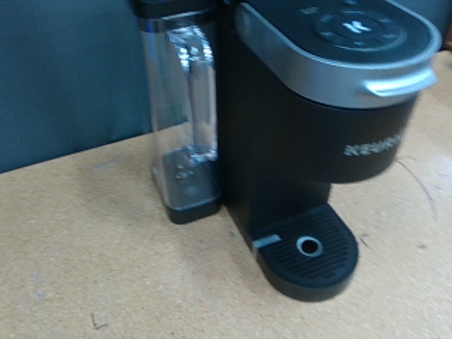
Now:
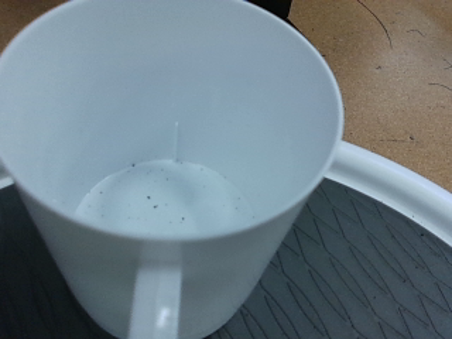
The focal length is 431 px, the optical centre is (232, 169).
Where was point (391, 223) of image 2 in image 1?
out of view
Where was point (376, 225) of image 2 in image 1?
out of view
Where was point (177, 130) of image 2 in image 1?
out of view
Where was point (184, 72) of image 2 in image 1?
out of view
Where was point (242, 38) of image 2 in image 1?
out of view
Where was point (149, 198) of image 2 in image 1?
out of view
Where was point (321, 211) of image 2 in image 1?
out of view
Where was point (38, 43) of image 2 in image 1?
out of view
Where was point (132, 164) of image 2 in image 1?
out of view
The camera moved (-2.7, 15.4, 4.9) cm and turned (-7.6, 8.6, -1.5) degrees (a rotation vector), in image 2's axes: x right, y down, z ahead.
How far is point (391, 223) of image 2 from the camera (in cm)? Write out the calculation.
In image 1: out of view, so can't triangulate
Estimated depth ~ 17.4 cm
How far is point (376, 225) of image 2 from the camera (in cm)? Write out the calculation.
In image 1: out of view, so can't triangulate
Estimated depth ~ 17.3 cm
